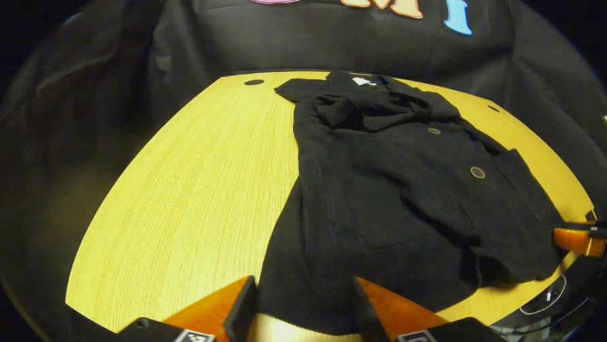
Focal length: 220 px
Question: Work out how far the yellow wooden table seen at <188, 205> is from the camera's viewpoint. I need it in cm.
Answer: 17.8

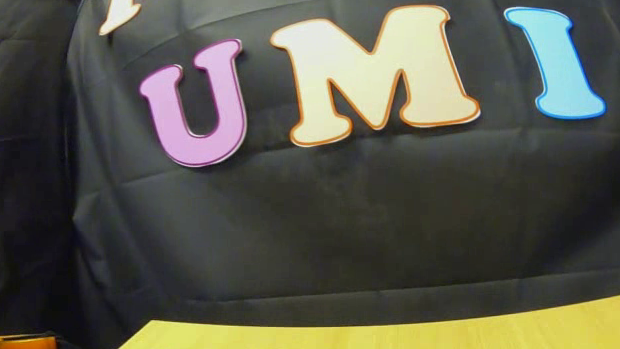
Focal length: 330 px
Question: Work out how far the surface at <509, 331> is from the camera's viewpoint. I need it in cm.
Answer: 37.1

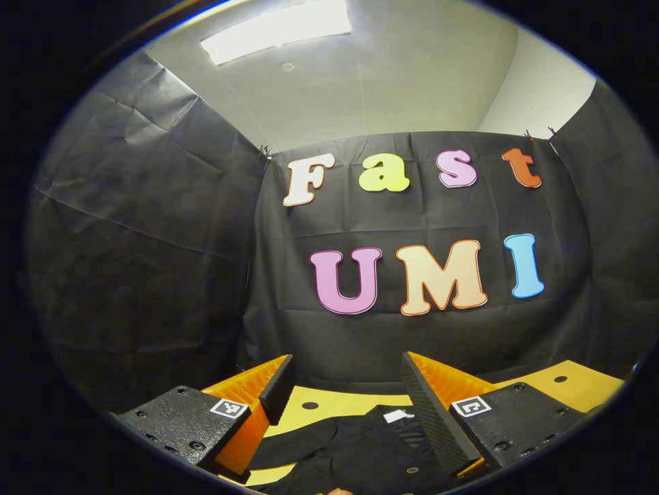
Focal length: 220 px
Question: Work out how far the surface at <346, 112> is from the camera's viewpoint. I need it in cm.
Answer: 186.9

